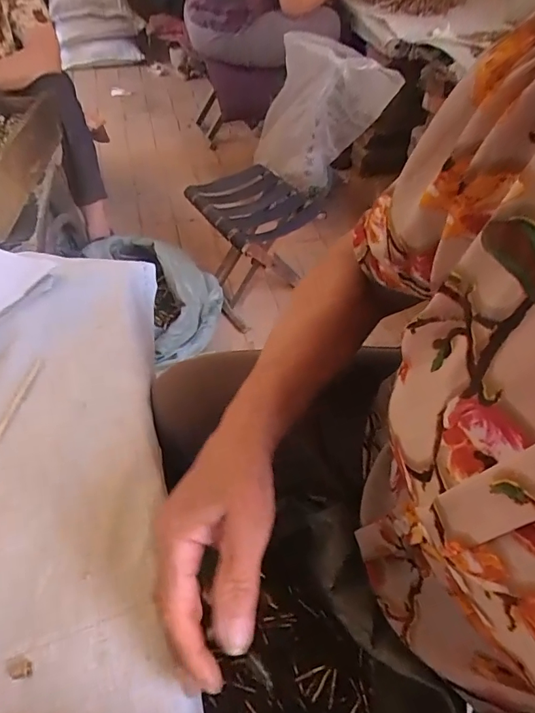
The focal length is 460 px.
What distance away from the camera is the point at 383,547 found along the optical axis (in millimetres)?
372

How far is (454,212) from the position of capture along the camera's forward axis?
0.254 metres

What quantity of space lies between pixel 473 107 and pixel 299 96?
1.262m

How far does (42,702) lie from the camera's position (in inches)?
11.57

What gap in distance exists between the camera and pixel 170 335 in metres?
1.101

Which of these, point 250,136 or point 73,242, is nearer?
point 73,242

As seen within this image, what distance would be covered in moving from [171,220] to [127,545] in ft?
4.498

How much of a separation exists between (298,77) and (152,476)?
4.244 ft

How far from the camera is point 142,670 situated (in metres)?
0.299

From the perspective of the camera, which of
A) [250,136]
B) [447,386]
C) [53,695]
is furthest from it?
[250,136]

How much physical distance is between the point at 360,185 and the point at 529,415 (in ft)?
5.660

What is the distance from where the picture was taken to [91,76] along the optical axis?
7.967ft

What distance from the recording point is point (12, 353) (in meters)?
0.472

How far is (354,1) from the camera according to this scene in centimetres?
176.9

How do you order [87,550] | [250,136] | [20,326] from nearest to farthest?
[87,550] → [20,326] → [250,136]

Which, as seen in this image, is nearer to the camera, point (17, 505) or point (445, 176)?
point (445, 176)

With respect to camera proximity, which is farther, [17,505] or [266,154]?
[266,154]

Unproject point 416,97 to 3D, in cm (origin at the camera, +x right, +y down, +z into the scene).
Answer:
(50.2, -87.2, 155.3)

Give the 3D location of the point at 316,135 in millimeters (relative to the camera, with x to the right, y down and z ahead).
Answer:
(144, -654, 1370)

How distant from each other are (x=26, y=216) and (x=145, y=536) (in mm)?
769

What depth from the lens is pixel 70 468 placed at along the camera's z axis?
0.389 meters

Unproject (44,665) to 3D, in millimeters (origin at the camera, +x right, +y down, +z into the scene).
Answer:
(-148, 205, 306)

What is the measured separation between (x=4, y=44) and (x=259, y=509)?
137.4 cm
